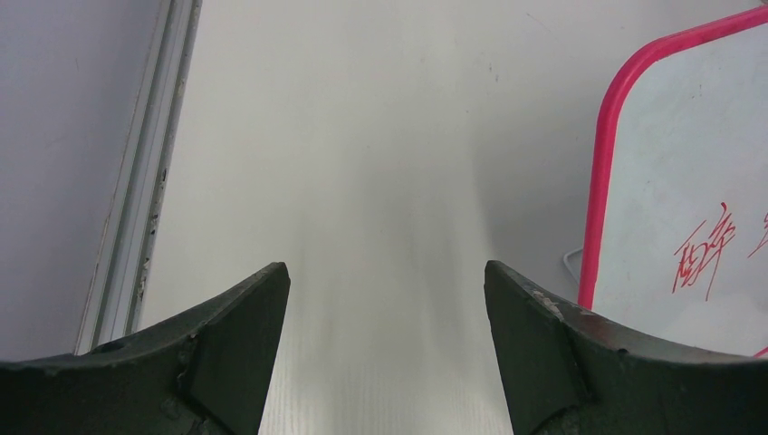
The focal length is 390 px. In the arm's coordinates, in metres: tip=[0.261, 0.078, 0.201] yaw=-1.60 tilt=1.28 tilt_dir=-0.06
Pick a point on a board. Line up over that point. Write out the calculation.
Board: at (676, 262)
Going straight down, the gripper lands at: (367, 330)
Offset right in the picture ≈ 0.162 m
Offset up in the picture ≈ 0.018 m
Picture right, in the arm's axes = (cos(yaw), sin(yaw)) = (cos(-1.60), sin(-1.60)) = (-0.029, -1.000)
Picture up, in the arm's axes = (-sin(yaw), cos(yaw)) = (1.000, -0.029)
Move = offset right * picture right + offset up * picture up = 0.162 * (-0.029, -1.000) + 0.018 * (1.000, -0.029) = (0.013, -0.163) m
Goal = tip + move = (0.261, 0.078) + (0.013, -0.163) = (0.274, -0.085) m
Distance to move = sqrt(0.013^2 + (-0.163)^2) = 0.164 m
Already lined up (within 0.02 m)? 0.164 >= 0.02, so no
